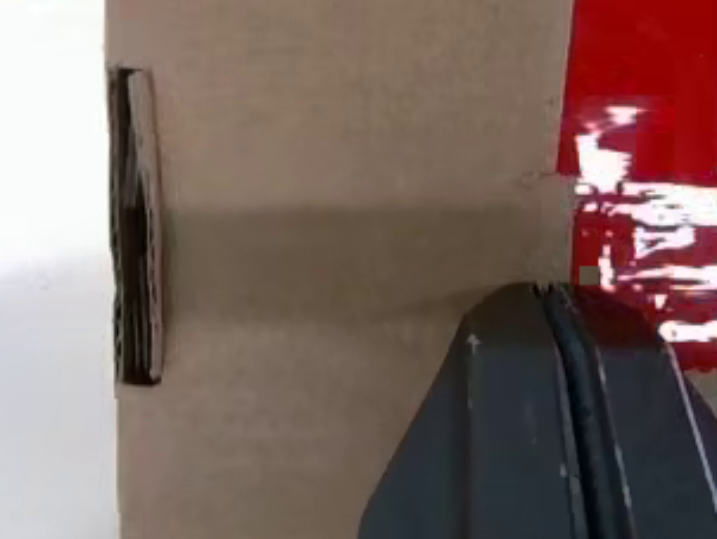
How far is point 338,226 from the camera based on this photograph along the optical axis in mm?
98

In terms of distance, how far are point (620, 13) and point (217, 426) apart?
6.0 cm

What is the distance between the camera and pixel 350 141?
0.318ft

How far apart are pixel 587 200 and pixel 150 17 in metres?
0.049

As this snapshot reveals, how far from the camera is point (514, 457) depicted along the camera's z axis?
65 mm

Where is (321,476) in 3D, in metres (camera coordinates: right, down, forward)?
(-0.004, 0.021, 0.099)

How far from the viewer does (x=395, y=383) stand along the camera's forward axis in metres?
0.098

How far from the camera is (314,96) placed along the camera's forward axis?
97 mm

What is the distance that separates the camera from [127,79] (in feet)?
0.328

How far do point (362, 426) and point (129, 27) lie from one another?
1.87 inches

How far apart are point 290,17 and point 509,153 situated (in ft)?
0.086

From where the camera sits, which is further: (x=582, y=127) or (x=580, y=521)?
(x=582, y=127)

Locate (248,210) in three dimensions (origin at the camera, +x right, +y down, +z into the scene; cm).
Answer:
(-1.1, -0.6, 9.9)

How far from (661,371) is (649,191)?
2.7 centimetres

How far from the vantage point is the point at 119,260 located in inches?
4.03

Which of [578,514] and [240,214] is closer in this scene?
[578,514]

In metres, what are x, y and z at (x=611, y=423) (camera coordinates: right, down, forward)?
(0.018, 0.011, 0.067)

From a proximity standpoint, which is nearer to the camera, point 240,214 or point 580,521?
point 580,521

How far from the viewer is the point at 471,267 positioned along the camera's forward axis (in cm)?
9.7

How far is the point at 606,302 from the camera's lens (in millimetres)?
89
